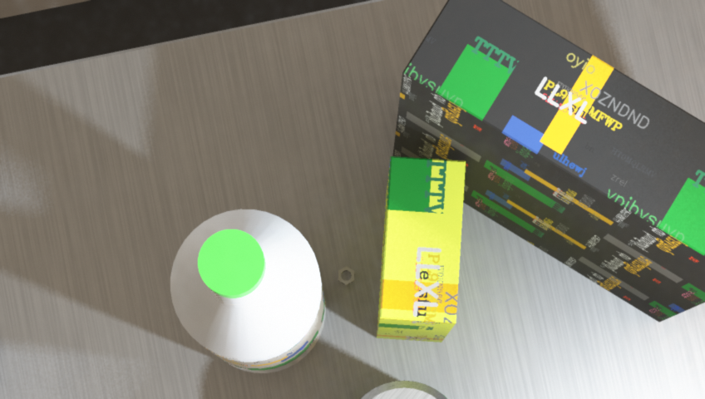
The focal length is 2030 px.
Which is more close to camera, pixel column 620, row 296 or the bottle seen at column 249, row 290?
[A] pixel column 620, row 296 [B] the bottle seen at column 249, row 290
B
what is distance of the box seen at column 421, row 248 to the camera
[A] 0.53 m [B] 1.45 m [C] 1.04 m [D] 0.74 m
C
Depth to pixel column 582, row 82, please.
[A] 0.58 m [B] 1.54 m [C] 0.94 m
C
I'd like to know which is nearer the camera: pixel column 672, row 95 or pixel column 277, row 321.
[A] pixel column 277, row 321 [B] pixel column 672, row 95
A
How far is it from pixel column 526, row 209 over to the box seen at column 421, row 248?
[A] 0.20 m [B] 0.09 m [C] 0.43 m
B
